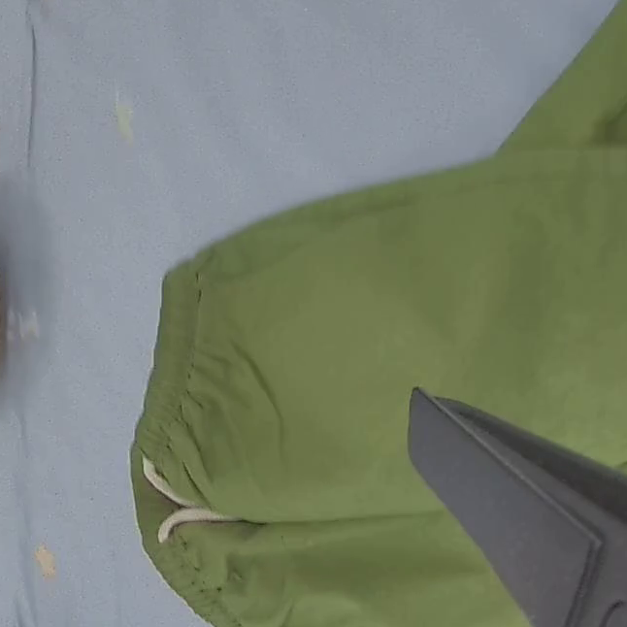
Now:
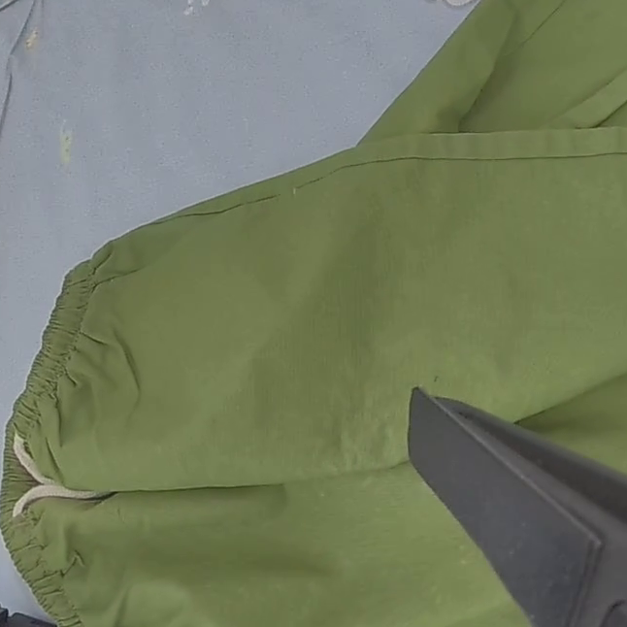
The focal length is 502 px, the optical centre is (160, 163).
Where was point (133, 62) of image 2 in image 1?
[193, 18]
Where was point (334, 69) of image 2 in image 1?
[458, 45]
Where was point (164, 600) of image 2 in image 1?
[333, 608]
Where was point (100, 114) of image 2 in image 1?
[161, 81]
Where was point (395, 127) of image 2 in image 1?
[548, 135]
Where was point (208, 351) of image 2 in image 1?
[361, 382]
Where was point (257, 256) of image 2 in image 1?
[405, 279]
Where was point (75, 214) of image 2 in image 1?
[153, 202]
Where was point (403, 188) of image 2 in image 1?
[564, 210]
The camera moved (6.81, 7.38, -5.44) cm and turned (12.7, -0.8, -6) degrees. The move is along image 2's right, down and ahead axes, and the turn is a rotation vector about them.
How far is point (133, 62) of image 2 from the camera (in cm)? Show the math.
In image 1: (193, 18)
Lens distortion: small
Without the rotation = (193, 18) rotated by (-12.7, 0.8, 6) degrees = (207, 137)
Disparity in y = 137 − 62 = 75 px
Pixels from centre = 137 − 163 = -26 px
Depth = (focal length × move down − pixels from centre × move ahead) ÷ disparity = (502 × 7.38 − (-26) × (-5.44)) ÷ 75 = (3704.76 − 141.44) ÷ 75 = 3563.32 ÷ 75 = 47.5 cm
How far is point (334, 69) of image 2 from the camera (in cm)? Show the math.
In image 1: (458, 45)
Lens distortion: too large to triangulate
Depth by eye ≈ 33.1 cm
